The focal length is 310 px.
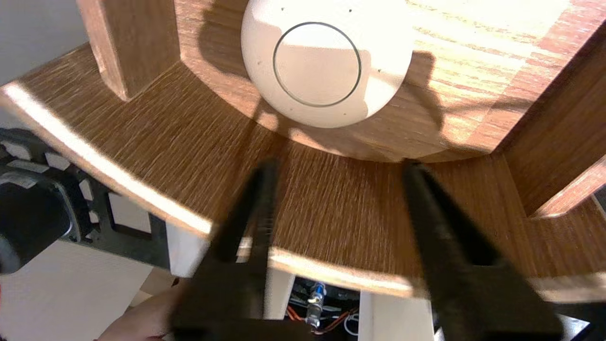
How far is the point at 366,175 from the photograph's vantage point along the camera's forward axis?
0.790ft

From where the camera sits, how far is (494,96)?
0.650 feet

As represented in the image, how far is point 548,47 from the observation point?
173 millimetres

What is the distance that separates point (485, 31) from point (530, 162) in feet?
0.282

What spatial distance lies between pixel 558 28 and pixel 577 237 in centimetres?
11.3

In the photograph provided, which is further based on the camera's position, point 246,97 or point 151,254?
point 151,254

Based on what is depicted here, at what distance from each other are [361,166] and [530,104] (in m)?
0.119

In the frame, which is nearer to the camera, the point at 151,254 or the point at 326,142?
the point at 326,142

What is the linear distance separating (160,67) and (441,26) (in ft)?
0.611

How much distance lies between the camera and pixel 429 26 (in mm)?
180

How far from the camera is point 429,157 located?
239 mm

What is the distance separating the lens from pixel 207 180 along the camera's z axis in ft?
0.643

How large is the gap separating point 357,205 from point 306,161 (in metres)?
0.054

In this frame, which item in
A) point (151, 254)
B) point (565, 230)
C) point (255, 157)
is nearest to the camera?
point (565, 230)

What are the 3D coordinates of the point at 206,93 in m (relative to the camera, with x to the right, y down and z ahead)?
(-0.076, -0.061, 0.234)

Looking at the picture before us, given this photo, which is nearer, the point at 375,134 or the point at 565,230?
the point at 565,230

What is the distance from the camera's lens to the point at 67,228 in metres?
0.325

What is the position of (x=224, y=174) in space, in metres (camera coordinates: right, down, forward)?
(-0.054, 0.002, 0.204)

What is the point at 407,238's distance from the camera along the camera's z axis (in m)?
0.198

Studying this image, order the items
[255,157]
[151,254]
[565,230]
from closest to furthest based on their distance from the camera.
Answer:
1. [565,230]
2. [255,157]
3. [151,254]

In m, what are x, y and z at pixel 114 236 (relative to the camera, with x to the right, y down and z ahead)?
(-0.221, 0.074, 0.351)

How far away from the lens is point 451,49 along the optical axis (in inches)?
7.33

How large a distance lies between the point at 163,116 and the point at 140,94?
20 millimetres
